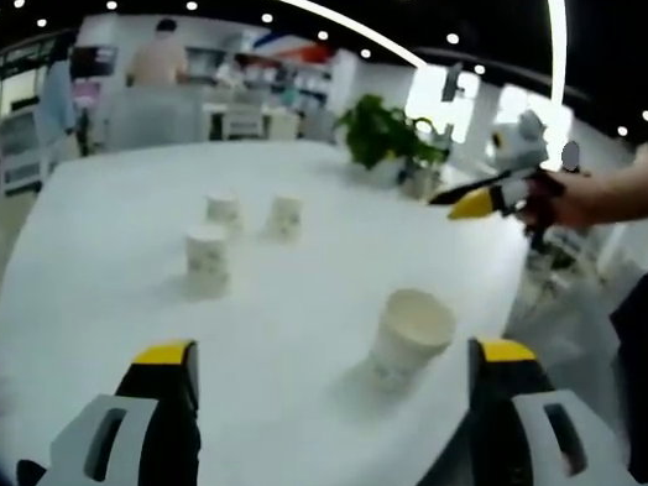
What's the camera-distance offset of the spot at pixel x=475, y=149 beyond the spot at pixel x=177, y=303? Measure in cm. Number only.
405
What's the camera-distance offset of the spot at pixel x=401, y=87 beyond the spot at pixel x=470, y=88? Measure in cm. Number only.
101
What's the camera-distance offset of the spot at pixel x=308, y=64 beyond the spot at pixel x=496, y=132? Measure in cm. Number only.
467
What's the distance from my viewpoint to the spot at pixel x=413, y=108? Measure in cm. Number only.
499
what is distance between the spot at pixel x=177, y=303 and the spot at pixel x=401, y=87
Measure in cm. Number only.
629
